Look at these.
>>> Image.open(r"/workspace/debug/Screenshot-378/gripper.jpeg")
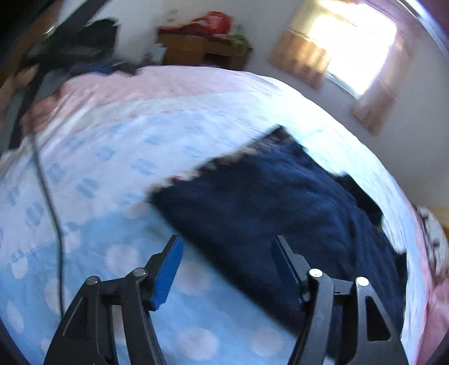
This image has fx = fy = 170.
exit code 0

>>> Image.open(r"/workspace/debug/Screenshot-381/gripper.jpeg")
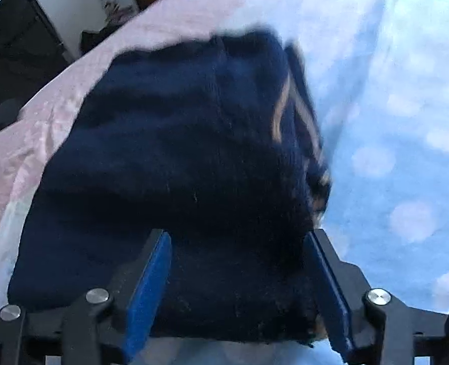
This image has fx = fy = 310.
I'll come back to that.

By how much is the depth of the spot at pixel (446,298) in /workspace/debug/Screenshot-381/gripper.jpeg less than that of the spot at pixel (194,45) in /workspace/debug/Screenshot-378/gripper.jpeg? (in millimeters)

1036

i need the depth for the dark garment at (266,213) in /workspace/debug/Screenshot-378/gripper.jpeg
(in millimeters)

167

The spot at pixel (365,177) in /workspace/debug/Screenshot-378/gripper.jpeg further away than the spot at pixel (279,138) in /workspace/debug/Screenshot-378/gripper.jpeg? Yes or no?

yes

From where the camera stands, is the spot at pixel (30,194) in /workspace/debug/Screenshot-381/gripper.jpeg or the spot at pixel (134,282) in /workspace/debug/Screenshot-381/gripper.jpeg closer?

spot at pixel (134,282) in /workspace/debug/Screenshot-381/gripper.jpeg

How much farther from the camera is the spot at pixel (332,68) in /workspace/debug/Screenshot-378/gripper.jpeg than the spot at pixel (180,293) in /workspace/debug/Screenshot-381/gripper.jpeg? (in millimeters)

1094

